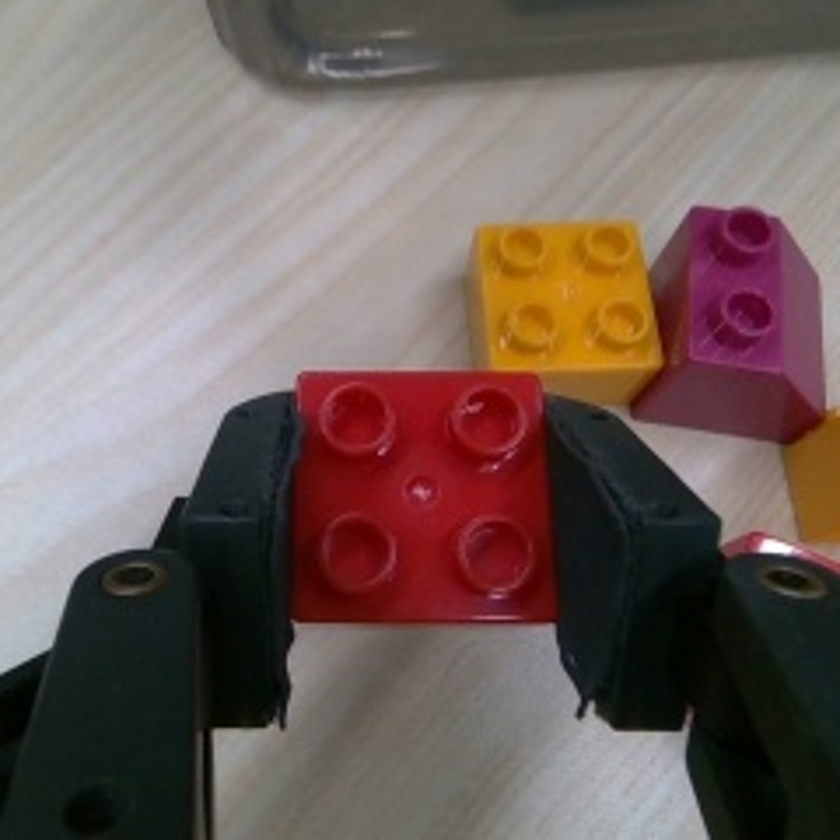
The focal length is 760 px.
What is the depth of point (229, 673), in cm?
7.9
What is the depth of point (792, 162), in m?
0.175
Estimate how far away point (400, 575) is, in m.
0.095
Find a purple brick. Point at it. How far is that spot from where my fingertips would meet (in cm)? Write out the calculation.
Where the fingertips would meet: at (414, 471), depth ≈ 11.4 cm
Purple brick: at (740, 383), depth ≈ 13.1 cm
Ahead = object depth - fingertip depth = 13.1 - 11.4 = 1.7 cm
Right of the fingertips ≈ 5.8 cm
Down from the fingertips ≈ -1.4 cm
Straight-line distance = √(ahead² + right² + down²) = √(1.7² + 5.8² + (-1.4)²) = 6.2 cm
